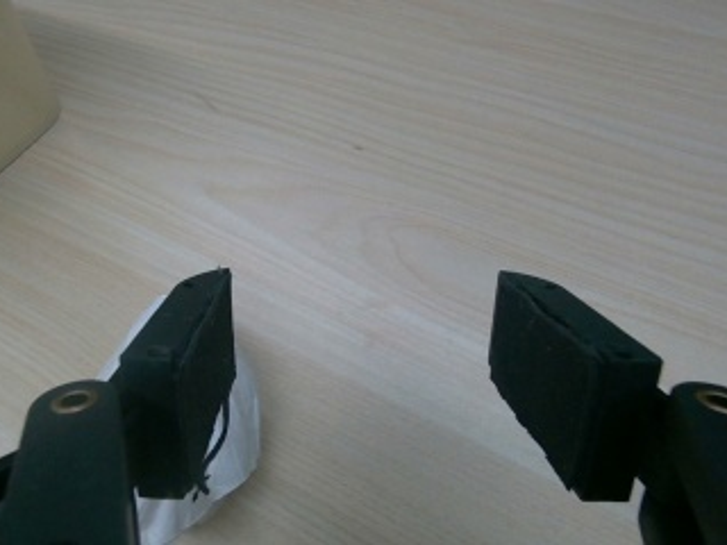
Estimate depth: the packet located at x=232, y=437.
Roughly 14.7cm from the viewpoint.
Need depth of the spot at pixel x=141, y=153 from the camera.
Estimated at 23.8cm.
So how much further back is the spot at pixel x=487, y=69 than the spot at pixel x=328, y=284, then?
8.7cm farther.
